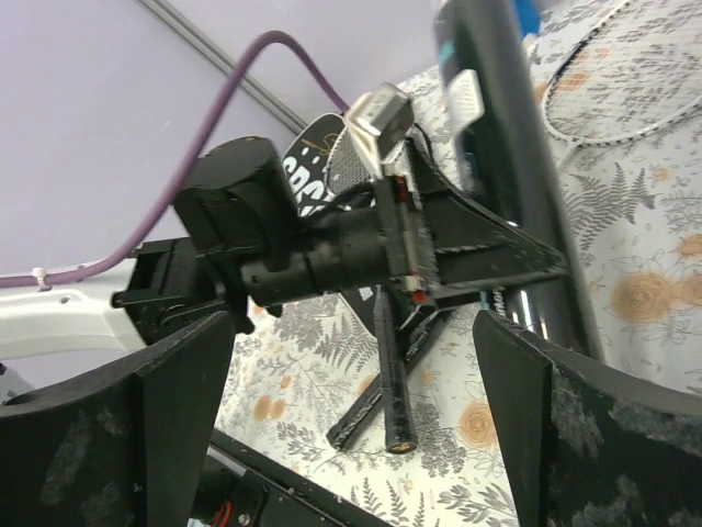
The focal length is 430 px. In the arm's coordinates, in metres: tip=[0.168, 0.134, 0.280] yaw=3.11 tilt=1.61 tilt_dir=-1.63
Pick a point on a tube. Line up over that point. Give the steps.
Tube: pixel (511, 186)
Where the gripper would land: (631, 487)
Error right in the image ≈ 0.044 m (measured in the arm's xy plane; from this camera angle, the point appears left of the landing spot)
Error up in the image ≈ 0.126 m
Image right, in the arm's axes = (cos(yaw), sin(yaw)) = (cos(3.11), sin(3.11)) = (-1.000, 0.032)
Image up, in the arm's axes = (-sin(yaw), cos(yaw)) = (-0.032, -1.000)
Move = error right * image right + error up * image up = 0.044 * (-1.000, 0.032) + 0.126 * (-0.032, -1.000) = (-0.048, -0.125) m
Target = tip + move = (0.168, 0.134) + (-0.048, -0.125) = (0.120, 0.009) m
Distance to move = sqrt((-0.048)^2 + (-0.125)^2) = 0.134 m
Lined up before the move (within 0.02 m)? 0.134 >= 0.02, so no
